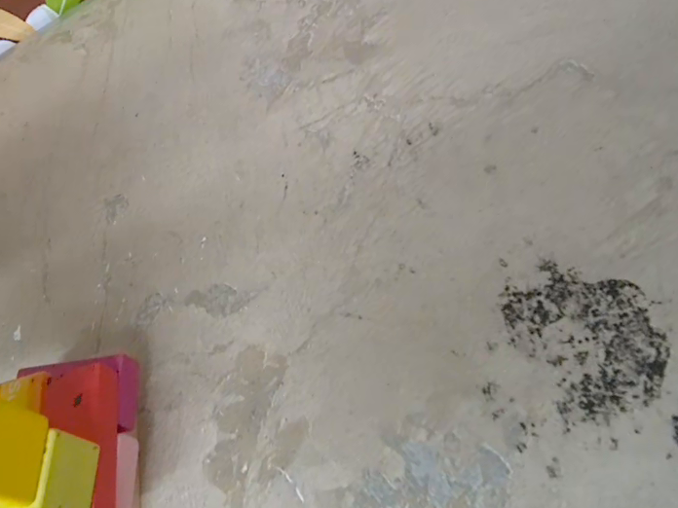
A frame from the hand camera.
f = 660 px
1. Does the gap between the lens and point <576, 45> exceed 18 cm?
yes
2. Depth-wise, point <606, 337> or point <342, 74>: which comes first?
point <606, 337>
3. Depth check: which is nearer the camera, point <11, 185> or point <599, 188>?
point <599, 188>
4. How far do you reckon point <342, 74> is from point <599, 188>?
13.2 cm
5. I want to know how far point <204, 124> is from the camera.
36.1 cm
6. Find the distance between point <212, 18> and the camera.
39.4 cm
